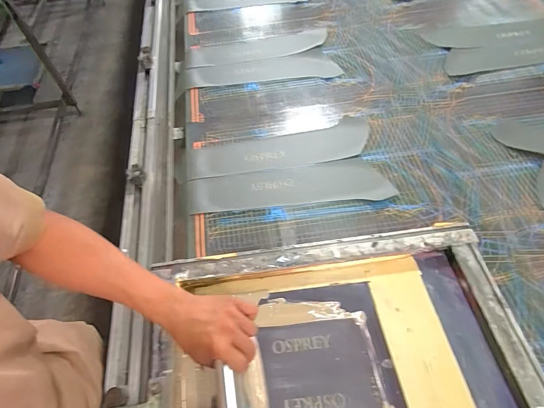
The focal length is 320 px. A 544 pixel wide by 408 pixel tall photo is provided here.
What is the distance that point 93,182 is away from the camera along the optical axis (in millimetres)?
1684

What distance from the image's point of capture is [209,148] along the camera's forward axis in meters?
0.73

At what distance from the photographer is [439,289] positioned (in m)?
0.56

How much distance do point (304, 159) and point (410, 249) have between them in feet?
0.93

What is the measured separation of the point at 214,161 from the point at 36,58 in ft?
6.51

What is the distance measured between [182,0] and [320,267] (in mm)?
1051

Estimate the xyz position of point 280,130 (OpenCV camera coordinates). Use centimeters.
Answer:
(1.6, -17.5, 76.0)

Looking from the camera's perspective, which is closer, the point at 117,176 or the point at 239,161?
the point at 239,161

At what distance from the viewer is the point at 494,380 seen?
0.49m

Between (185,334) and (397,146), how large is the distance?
596mm

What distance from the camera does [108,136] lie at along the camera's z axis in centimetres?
183.5

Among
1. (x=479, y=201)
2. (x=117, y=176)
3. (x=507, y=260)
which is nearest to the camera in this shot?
(x=507, y=260)

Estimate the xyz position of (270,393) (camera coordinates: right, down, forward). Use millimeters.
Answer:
(-5, 282, 475)

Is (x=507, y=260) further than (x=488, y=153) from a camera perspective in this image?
No

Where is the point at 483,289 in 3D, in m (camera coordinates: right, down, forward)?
(0.334, 0.136, 0.534)

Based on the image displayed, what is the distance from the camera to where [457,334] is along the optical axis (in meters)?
0.53

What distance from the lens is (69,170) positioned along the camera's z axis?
1733mm

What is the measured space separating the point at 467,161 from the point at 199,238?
587 millimetres

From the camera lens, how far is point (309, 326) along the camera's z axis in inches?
20.73

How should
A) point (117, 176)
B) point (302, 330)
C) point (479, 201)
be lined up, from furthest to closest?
point (117, 176), point (479, 201), point (302, 330)

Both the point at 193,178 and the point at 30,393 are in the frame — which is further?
the point at 193,178

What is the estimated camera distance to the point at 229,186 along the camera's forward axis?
0.68 m

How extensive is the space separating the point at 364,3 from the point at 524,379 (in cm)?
108.0
